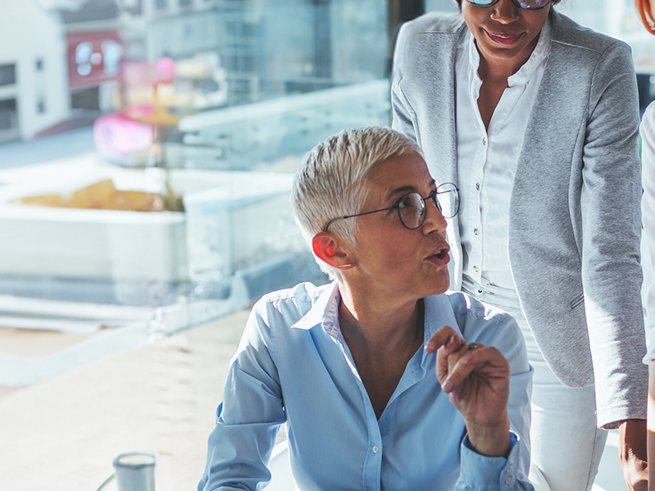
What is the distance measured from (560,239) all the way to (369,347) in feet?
1.59

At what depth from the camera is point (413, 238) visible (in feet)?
5.48

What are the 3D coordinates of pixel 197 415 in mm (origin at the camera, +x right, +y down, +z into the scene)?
(-449, 592, 4002)

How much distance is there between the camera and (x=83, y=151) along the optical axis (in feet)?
11.9

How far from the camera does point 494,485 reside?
5.03 ft

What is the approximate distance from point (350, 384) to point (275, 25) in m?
2.54

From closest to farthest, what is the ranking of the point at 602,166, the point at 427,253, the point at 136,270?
1. the point at 427,253
2. the point at 602,166
3. the point at 136,270

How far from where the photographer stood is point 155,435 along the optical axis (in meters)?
3.98

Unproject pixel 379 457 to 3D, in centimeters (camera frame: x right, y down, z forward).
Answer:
(8, 31, 167)

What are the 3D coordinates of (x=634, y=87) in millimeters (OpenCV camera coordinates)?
(556, -287, 2024)

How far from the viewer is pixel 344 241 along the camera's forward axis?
67.2 inches

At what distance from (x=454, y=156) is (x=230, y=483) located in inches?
33.3

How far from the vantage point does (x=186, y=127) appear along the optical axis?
3.71 meters

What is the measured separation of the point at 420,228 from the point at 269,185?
7.75ft

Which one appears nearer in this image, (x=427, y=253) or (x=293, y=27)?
(x=427, y=253)

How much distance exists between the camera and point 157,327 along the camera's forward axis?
3.86 m

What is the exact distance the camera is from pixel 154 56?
144 inches

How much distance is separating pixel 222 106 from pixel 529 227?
6.43 feet

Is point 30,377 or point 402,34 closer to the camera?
point 402,34

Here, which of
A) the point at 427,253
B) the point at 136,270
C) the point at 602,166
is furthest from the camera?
the point at 136,270

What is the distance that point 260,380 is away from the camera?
5.59 ft

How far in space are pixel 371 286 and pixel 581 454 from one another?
2.02 ft
